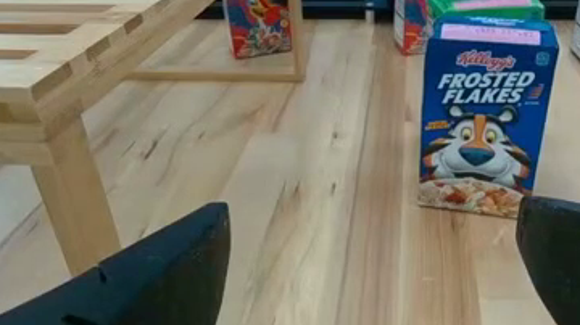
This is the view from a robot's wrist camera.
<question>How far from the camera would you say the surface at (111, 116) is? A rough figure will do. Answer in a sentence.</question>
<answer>That's 53 cm.</answer>
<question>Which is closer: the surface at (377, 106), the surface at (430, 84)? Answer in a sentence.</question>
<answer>I'd say the surface at (430, 84).</answer>
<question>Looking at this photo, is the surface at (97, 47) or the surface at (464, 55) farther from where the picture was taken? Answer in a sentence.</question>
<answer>That's the surface at (464, 55).</answer>
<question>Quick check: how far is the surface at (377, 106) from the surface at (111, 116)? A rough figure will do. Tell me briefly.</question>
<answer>roughly 26 cm</answer>
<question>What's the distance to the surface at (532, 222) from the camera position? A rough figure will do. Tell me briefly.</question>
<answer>Roughly 10 cm from the viewpoint.</answer>
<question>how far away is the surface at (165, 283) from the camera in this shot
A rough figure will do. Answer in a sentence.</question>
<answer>That's 8 cm.</answer>
